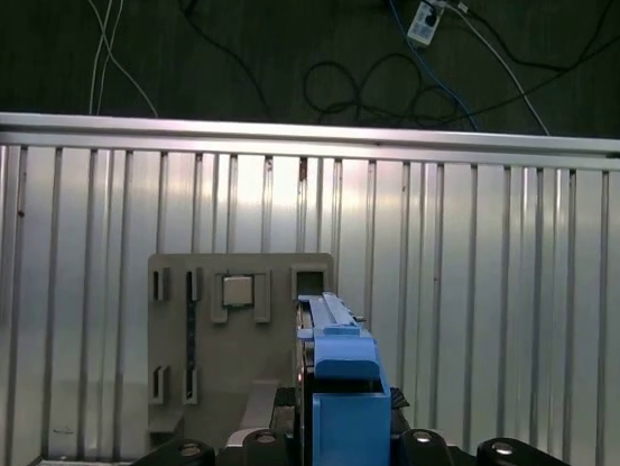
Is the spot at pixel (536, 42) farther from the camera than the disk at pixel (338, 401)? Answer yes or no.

yes

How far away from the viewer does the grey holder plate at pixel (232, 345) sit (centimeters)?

49.6 centimeters

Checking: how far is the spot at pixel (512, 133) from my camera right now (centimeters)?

139.1 centimeters

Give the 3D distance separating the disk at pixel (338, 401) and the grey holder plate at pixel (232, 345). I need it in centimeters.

40.0 centimeters

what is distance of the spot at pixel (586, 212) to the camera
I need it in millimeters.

525 millimeters

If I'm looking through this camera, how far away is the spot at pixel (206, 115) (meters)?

1.345 meters

